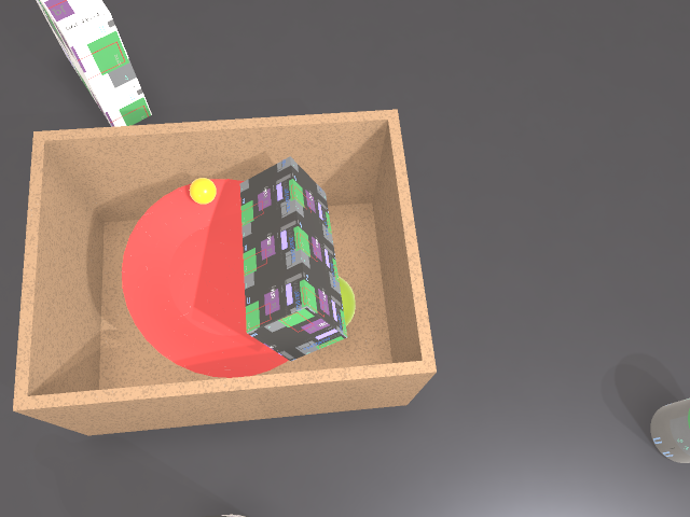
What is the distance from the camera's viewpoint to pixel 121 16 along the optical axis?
1047mm

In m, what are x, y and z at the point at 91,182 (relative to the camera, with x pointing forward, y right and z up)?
(0.812, -0.311, 0.093)

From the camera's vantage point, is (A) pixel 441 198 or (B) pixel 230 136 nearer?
(B) pixel 230 136

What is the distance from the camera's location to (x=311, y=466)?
2.687 ft

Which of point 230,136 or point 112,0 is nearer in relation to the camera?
point 230,136

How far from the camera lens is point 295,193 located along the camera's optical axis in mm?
694

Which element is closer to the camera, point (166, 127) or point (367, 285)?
point (166, 127)

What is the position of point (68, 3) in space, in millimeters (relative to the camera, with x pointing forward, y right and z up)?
(783, -327, 301)

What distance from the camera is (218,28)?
41.23 inches

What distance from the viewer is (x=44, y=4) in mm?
782

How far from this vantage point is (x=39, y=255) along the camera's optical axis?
676mm

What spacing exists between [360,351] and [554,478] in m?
0.29

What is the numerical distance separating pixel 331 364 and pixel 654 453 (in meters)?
0.43

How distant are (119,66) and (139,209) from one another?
0.19m

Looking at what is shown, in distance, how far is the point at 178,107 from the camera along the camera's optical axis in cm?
99.3

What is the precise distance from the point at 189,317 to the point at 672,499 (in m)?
0.63

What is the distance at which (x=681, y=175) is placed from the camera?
989 mm

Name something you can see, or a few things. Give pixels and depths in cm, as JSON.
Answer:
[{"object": "box", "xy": [98, 57], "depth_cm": 83.0}, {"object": "ball", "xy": [203, 191], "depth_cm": 74.7}]
